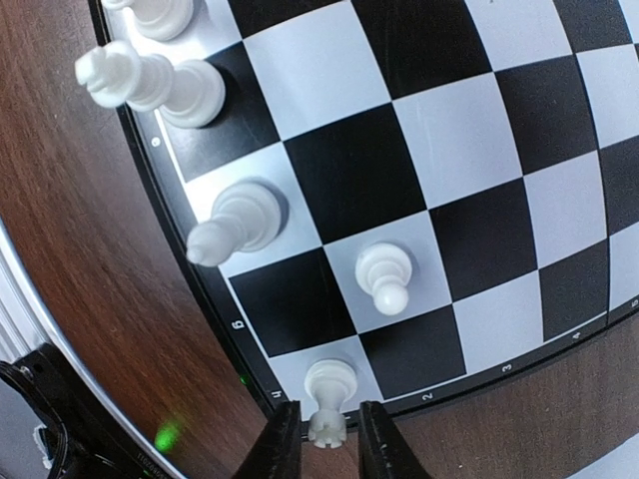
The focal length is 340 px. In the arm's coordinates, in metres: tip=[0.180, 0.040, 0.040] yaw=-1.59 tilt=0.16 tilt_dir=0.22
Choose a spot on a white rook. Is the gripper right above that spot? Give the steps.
White rook: at (327, 394)
Spot straight below the gripper: (329, 418)
Offset right in the picture ≈ -0.001 m
Offset up in the picture ≈ 0.005 m
Picture right, in the arm's axes = (cos(yaw), sin(yaw)) = (cos(-1.59), sin(-1.59)) = (-0.019, -1.000)
Picture up, in the arm's axes = (-sin(yaw), cos(yaw)) = (1.000, -0.019)
Move = offset right × picture right + offset up × picture up = -0.001 × (-0.019, -1.000) + 0.005 × (1.000, -0.019) = (0.005, 0.001) m
Target = tip + move = (0.180, 0.040) + (0.005, 0.001) = (0.185, 0.041) m
Distance to move = √(0.005² + 0.001²) = 0.005 m
Lined up (within 0.02 m)? 0.005 < 0.02, so yes
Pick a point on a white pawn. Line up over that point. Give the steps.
White pawn: at (385, 280)
Spot straight below the gripper: (329, 418)
Offset right in the picture ≈ 0.014 m
Offset up in the picture ≈ 0.045 m
Picture right, in the arm's axes = (cos(yaw), sin(yaw)) = (cos(-1.59), sin(-1.59)) = (-0.019, -1.000)
Picture up, in the arm's axes = (-sin(yaw), cos(yaw)) = (1.000, -0.019)
Move = offset right × picture right + offset up × picture up = 0.014 × (-0.019, -1.000) + 0.045 × (1.000, -0.019) = (0.045, -0.015) m
Target = tip + move = (0.180, 0.040) + (0.045, -0.015) = (0.225, 0.025) m
Distance to move = √(0.045² + (-0.015)²) = 0.047 m
Lined up already (within 0.02 m)? 0.047 ≥ 0.02, so no
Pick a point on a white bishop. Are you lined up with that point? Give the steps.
White bishop: at (236, 224)
Spot straight below the gripper: (329, 418)
Offset right in the picture ≈ -0.020 m
Offset up in the picture ≈ 0.061 m
Picture right, in the arm's axes = (cos(yaw), sin(yaw)) = (cos(-1.59), sin(-1.59)) = (-0.019, -1.000)
Picture up, in the arm's axes = (-sin(yaw), cos(yaw)) = (1.000, -0.019)
Move = offset right × picture right + offset up × picture up = -0.020 × (-0.019, -1.000) + 0.061 × (1.000, -0.019) = (0.061, 0.019) m
Target = tip + move = (0.180, 0.040) + (0.061, 0.019) = (0.241, 0.059) m
Distance to move = √(0.061² + 0.019²) = 0.064 m
Lined up (within 0.02 m)? 0.064 ≥ 0.02, so no
